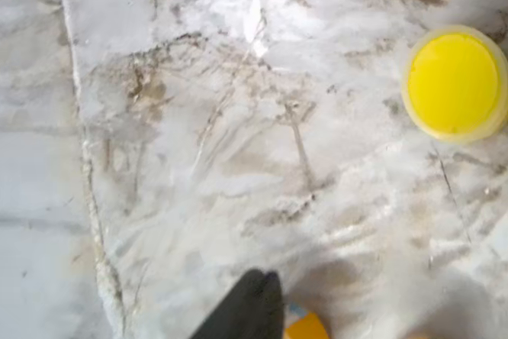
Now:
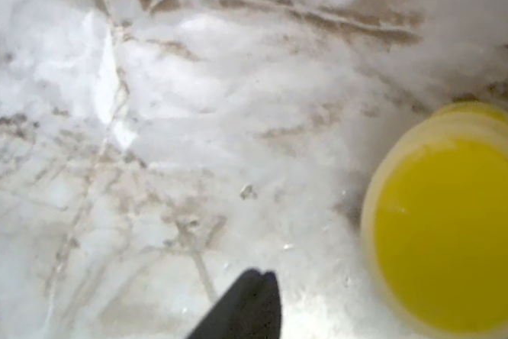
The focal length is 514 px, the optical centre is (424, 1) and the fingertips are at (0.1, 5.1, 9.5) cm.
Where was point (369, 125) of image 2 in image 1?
[410, 52]
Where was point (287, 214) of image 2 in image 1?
[354, 104]
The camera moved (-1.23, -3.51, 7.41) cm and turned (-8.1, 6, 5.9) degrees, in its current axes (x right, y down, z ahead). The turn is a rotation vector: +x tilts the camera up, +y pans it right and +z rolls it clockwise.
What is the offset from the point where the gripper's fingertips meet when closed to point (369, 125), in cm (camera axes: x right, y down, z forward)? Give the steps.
In image 1: (410, 52)
Lens distortion: small
Corrected for the turn = (410, 52) rotated by (8.1, -6, -5.9) degrees = (358, -17)
Shift in y = -17 - 125 = -142 px
Pixels from centre = -17 - 1 = -18 px
Depth = (focal length * move down - pixels from centre * move ahead) / shift = (514 * (-3.51) - (-18) * 7.41) / (-142) = (-1804.14 - (-133.38)) / (-142) = -1670.76 / (-142) = 11.8 cm
Right of the camera: about -1.3 cm
Down from the camera: about 2.7 cm
From the fingertips = (right, down, depth) - fingertips = (-1.3, 2.7, 11.8) - (0.1, 5.1, 9.5) = (-1.4, -2.4, 2.3) cm
Would closing now pinch that exact spot? no
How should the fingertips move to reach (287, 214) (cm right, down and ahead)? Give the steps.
In image 1: (354, 104)
Lens distortion: small
Corrected for the turn = (354, 104) rotated by (8.1, -6, -5.9) degrees = (307, 41)
Shift in y = 41 - 214 = -173 px
Pixels from centre = 41 - 1 = 40 px
Depth = (focal length * move down - pixels from centre * move ahead) / shift = (514 * (-3.51) - 40 * 7.41) / (-173) = (-1804.14 - 296.4) / (-173) = -2100.54 / (-173) = 12.1 cm
Right of the camera: about -3.2 cm
Down from the camera: about 4.7 cm
From the fingertips = (right, down, depth) - fingertips = (-3.2, 4.7, 12.1) - (0.1, 5.1, 9.5) = (-3.3, -0.4, 2.6) cm
Would closing now pinch that exact spot? no
